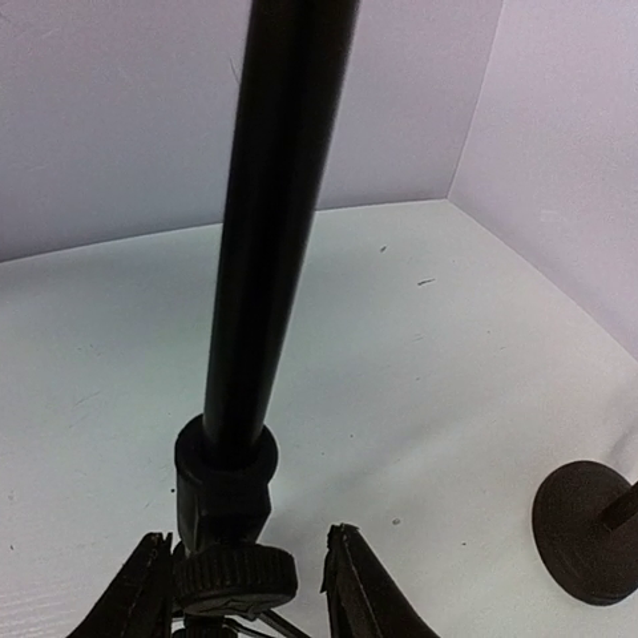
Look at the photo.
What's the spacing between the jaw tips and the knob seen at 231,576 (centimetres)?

2.7

